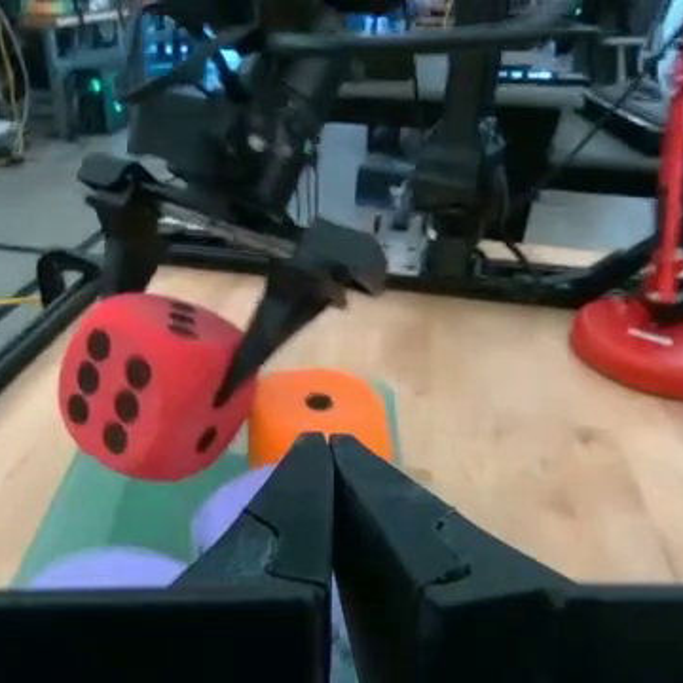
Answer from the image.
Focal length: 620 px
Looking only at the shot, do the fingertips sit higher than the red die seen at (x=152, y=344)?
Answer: no
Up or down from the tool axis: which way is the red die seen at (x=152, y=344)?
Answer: down
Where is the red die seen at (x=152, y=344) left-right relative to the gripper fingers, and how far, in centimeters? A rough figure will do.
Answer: 7 cm left
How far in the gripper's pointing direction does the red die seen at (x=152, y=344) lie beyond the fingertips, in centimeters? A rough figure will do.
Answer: 19 cm
